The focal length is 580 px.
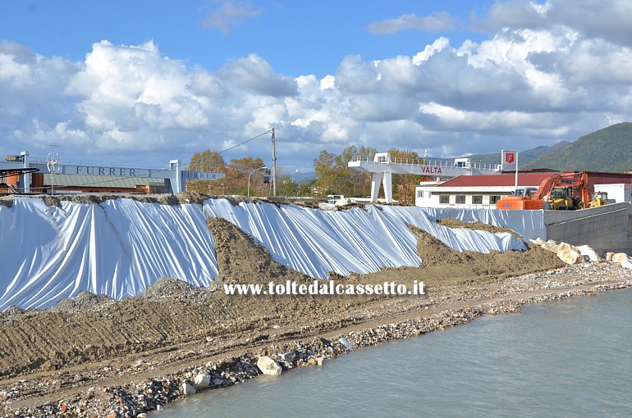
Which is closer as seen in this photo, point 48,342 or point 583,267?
point 48,342

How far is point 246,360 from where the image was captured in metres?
13.5

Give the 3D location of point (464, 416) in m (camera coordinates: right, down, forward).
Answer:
(2.97, 4.15, 11.65)

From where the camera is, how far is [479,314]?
20.2 m

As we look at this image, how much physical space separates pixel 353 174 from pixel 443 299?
183 ft

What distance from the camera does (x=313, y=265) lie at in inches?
877

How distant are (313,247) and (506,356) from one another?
984 centimetres

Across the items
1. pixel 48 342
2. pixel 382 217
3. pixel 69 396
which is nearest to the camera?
pixel 69 396

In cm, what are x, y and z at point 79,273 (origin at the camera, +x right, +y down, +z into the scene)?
(-668, 182, 1648)

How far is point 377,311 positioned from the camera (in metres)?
19.5

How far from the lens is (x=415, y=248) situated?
27875mm

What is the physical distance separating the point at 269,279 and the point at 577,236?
2715cm

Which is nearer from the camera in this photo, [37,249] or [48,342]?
[48,342]

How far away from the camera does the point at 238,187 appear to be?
78.5m

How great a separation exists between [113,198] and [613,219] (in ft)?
114

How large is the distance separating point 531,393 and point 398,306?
7730mm

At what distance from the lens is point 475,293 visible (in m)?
24.0

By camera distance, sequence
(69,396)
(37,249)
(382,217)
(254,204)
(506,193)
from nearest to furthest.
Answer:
(69,396) → (37,249) → (254,204) → (382,217) → (506,193)

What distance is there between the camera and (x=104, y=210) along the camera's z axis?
19.3 meters

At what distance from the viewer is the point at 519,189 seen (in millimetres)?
41875

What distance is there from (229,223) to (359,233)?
709cm

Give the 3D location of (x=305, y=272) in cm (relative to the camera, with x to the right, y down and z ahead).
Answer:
(-38, 234, 2147)

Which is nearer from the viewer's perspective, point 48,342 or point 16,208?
point 48,342
